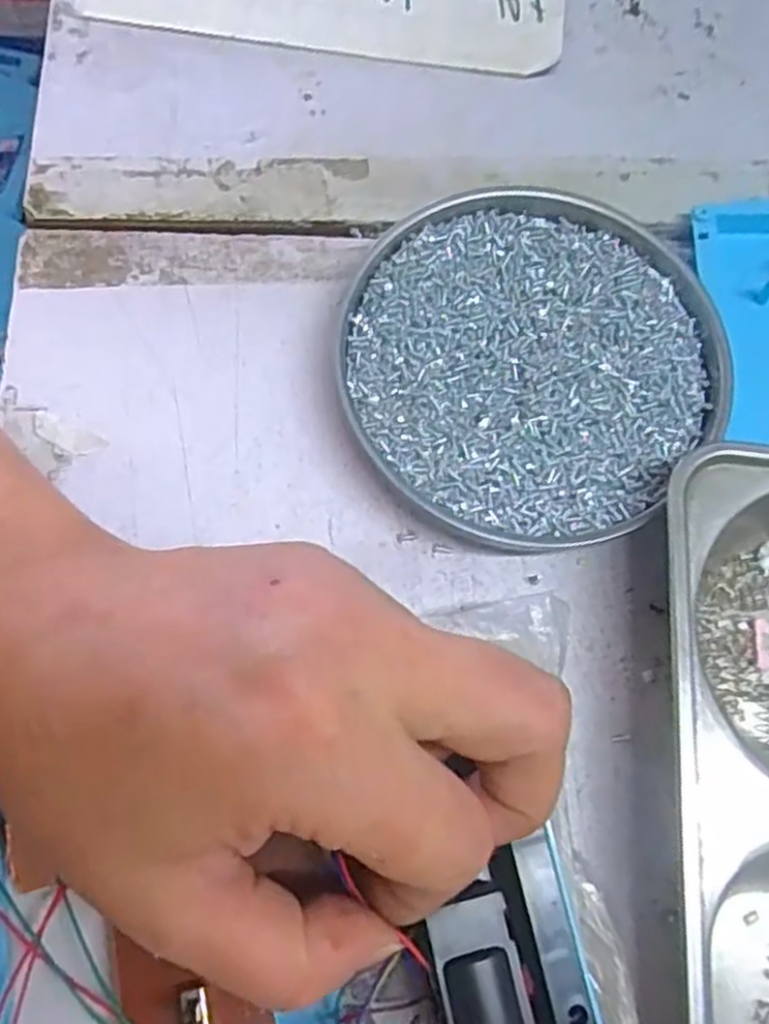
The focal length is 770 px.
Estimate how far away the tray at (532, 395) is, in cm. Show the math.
Edge pixels: (334, 364), (733, 364)
Real span ≈ 14.5 cm
Span in pixels = 733 − 334 = 399 px
Depth = focal length × real span ÷ span in pixels = 770 × 14.5 ÷ 399 = 28.0 cm
